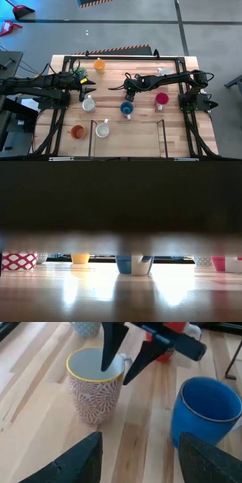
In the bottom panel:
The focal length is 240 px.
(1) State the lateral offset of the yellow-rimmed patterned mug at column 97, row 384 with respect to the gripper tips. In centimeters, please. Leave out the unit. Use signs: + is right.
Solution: -4.5
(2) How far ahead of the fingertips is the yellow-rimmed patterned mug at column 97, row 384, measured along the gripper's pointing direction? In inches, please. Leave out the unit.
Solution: 8.5
